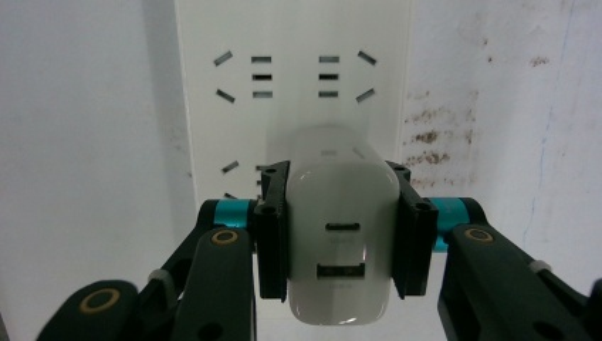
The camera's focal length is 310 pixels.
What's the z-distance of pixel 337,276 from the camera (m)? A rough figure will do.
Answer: 0.09 m
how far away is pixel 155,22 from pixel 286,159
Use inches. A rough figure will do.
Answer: 3 in
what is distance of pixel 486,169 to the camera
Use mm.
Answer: 158 mm
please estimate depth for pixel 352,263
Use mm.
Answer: 86 mm
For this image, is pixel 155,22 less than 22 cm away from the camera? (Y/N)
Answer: Y
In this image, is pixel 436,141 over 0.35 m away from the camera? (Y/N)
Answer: N
